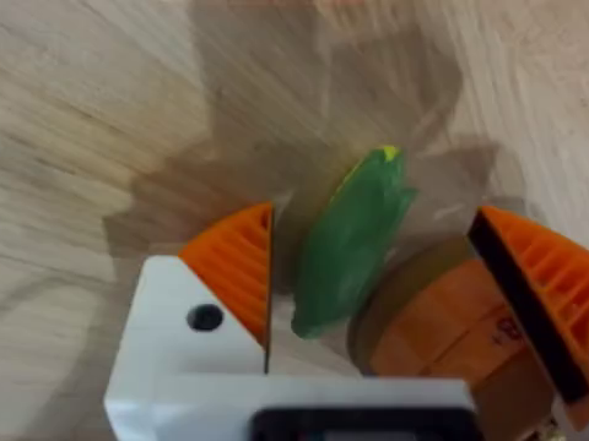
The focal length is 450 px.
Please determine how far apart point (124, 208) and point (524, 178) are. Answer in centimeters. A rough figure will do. ~21 cm
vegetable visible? yes
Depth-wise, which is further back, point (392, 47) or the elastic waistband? I don't see an elastic waistband.
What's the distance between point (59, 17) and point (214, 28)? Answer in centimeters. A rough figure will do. ~5 cm
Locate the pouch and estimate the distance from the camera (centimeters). I can't find the pouch in this picture.
